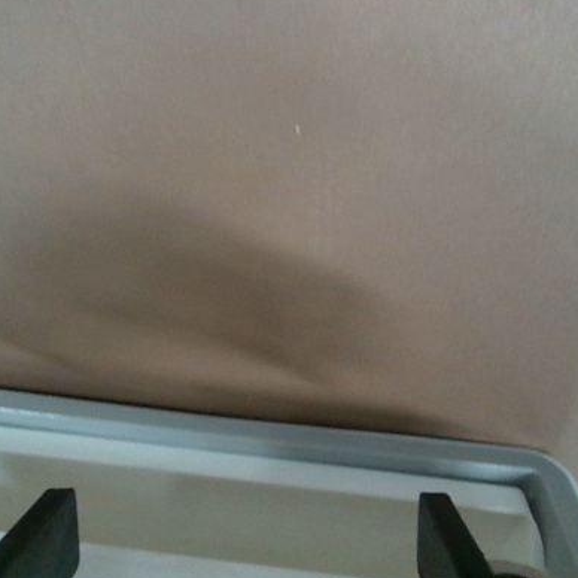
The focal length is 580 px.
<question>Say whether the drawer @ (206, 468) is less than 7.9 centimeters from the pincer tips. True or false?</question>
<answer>true</answer>
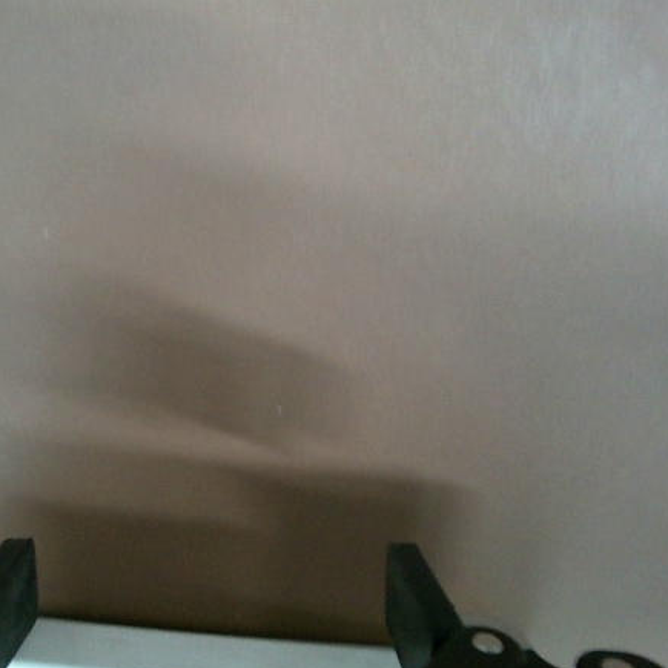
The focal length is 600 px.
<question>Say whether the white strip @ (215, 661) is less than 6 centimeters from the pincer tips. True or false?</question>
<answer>false</answer>
